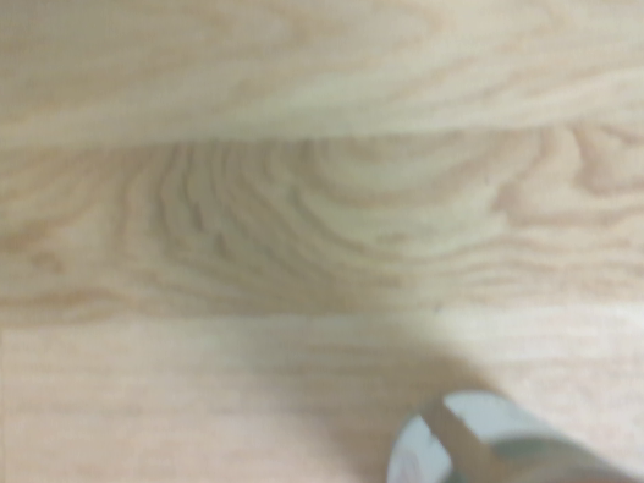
Q: What distance is the spot at (205, 165) from the camera at?
(1) 44.5 centimeters (2) 20.6 centimeters
A: (2)
Q: Between the spot at (117, 439) and the spot at (210, 106), how far is it?
(1) 9.6 centimeters (2) 17.6 centimeters
A: (1)
Q: Straight-line distance, the spot at (451, 179) to the spot at (258, 21)?
(1) 7.0 centimeters (2) 13.1 centimeters
A: (1)
Q: How far away does the spot at (320, 176) sit from the point where this was shot?
(1) 32.8 centimeters (2) 20.7 centimeters (3) 13.1 centimeters (4) 8.2 centimeters
A: (2)
